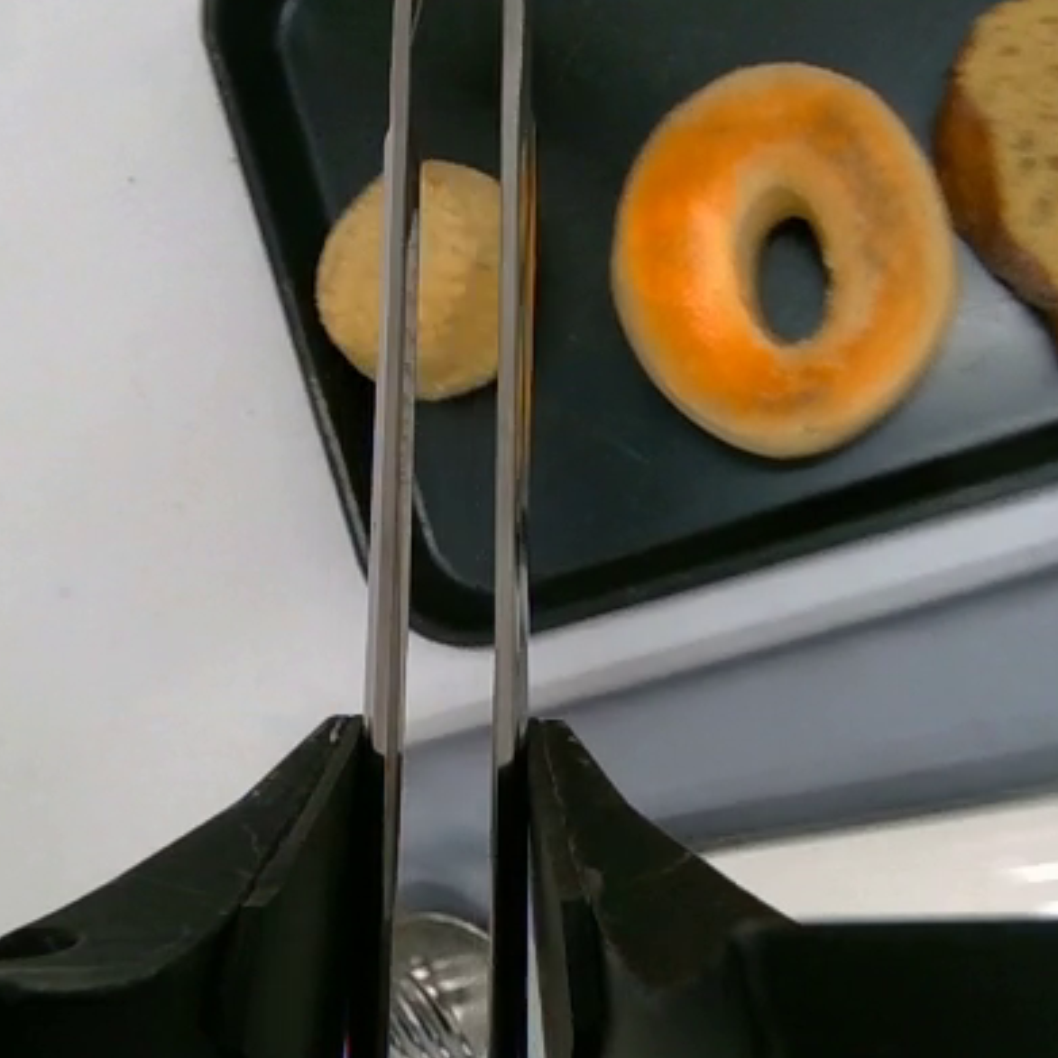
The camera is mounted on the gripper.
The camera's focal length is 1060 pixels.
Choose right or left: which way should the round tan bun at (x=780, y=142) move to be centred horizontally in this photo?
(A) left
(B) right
A

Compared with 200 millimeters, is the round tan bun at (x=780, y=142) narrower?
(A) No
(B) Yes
B

